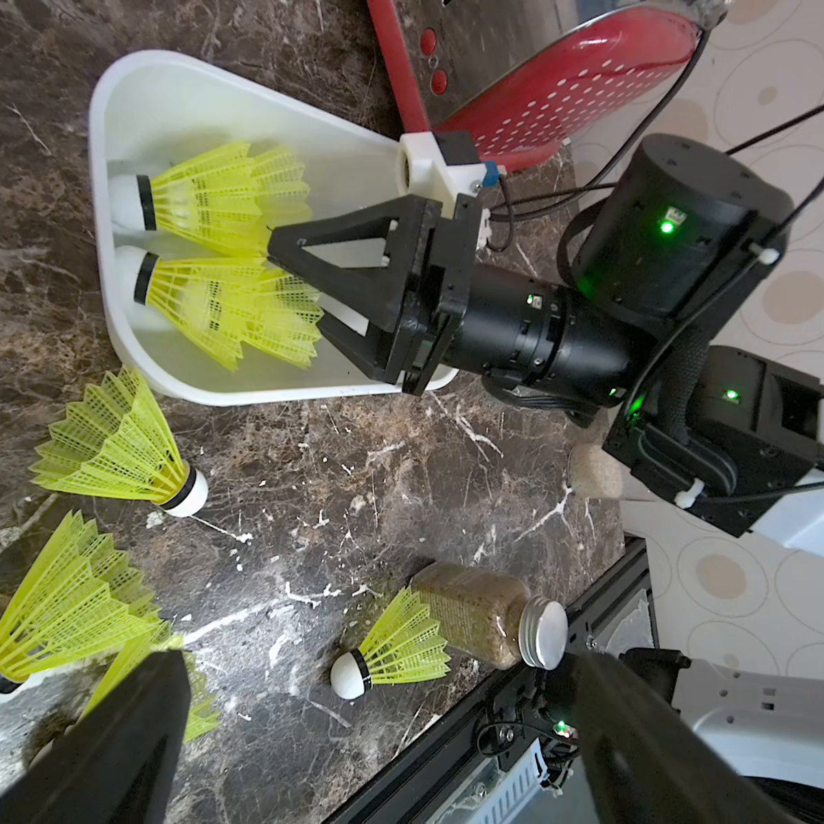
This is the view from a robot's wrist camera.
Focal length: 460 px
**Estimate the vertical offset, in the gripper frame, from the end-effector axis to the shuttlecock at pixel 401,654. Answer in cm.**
down: 19.9 centimeters

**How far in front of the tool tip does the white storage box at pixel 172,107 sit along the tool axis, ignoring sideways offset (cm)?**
22.1 centimeters

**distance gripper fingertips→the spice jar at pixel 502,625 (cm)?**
25.5 centimeters

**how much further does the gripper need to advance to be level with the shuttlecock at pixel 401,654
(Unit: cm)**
15.3 centimeters

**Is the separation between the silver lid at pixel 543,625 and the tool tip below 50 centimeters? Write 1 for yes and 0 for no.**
1

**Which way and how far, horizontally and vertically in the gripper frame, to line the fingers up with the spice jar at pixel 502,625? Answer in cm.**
right: 8.6 centimeters, then down: 17.9 centimeters

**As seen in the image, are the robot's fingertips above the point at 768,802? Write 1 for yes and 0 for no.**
1

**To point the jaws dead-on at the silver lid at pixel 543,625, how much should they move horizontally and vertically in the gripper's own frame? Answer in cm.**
right: 11.1 centimeters, then down: 17.1 centimeters

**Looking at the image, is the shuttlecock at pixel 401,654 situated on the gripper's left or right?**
right

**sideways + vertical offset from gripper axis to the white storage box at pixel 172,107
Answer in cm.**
left: 10.8 centimeters, then up: 11.2 centimeters

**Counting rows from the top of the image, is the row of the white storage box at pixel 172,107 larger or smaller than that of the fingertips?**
smaller

